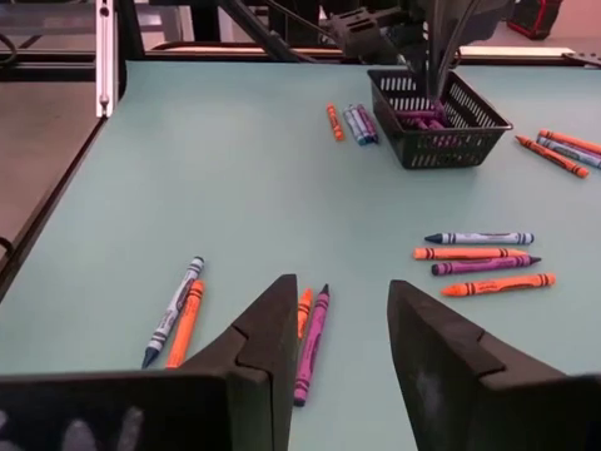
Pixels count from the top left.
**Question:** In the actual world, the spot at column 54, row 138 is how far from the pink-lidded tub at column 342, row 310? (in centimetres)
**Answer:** pink-lidded tub not visible

**Question:** Give me the depth of the purple crayon at column 312, row 338. (in centimetres)
**Answer:** 25.3

